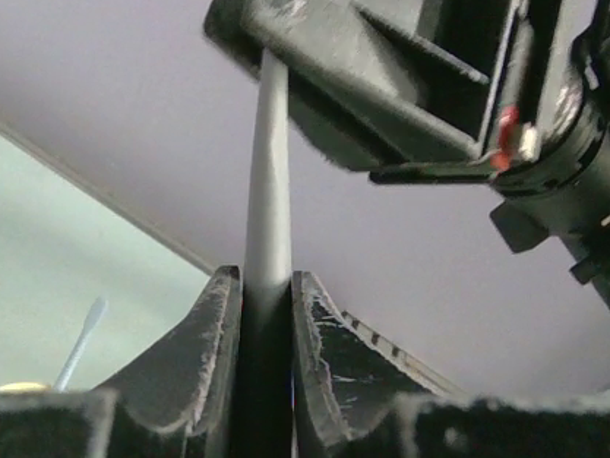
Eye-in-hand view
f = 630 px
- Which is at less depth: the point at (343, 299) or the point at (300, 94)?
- the point at (300, 94)
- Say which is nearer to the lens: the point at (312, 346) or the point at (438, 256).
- the point at (312, 346)
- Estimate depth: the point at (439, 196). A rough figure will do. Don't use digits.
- seventy centimetres
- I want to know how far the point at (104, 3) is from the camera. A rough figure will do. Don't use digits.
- seventy centimetres
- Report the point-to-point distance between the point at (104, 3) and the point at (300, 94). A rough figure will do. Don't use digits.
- sixty-one centimetres
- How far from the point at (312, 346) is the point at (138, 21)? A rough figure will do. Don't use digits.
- sixty-eight centimetres
